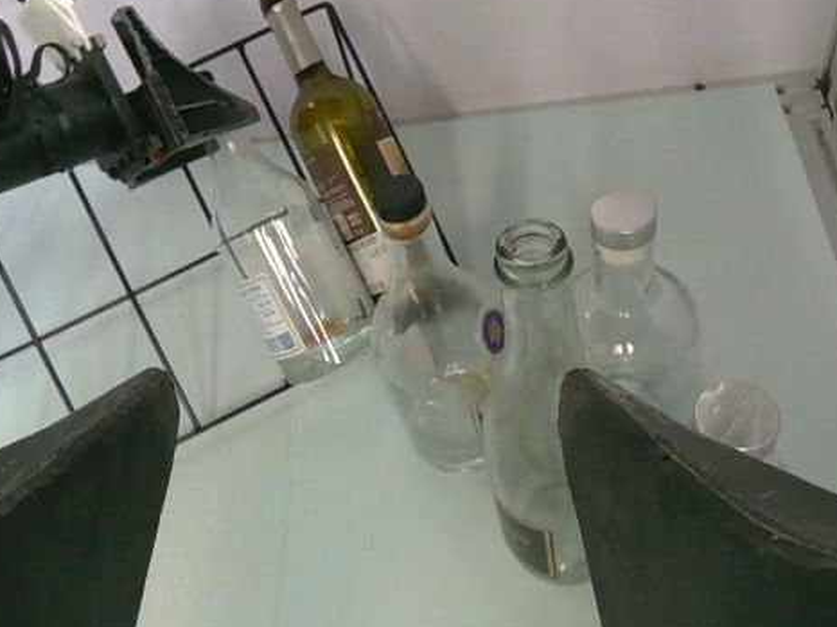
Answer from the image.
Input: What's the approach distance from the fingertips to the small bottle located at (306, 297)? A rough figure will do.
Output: 29 centimetres forward.
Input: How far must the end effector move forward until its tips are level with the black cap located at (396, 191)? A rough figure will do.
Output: 22 centimetres forward.
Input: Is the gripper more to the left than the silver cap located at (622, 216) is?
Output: yes
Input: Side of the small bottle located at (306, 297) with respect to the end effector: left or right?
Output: From what I can see, left.
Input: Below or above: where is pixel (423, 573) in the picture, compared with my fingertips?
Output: In the picture, pixel (423, 573) is below the fingertips.
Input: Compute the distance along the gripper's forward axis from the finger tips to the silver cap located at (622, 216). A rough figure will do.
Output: 20 centimetres from the fingertips.
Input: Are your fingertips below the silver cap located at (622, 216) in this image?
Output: Yes.
